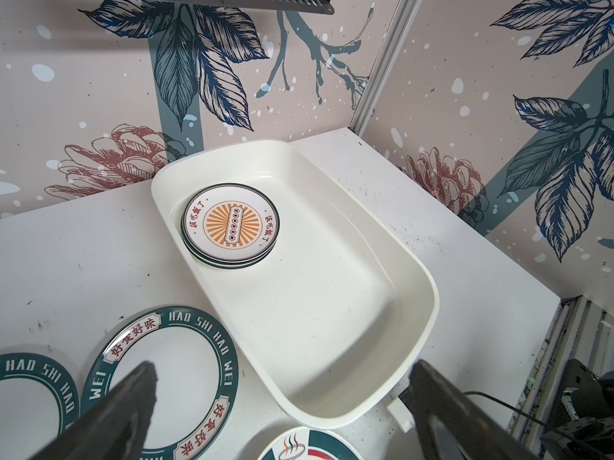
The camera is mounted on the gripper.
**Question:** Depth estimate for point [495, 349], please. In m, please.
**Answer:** 0.513 meters

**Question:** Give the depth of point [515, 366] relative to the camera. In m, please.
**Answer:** 0.504 meters

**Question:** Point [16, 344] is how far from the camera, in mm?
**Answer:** 300 millimeters

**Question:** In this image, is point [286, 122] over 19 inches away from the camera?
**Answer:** yes

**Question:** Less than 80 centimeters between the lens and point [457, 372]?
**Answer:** yes

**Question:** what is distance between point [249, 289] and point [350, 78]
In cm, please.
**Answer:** 66.6 centimeters

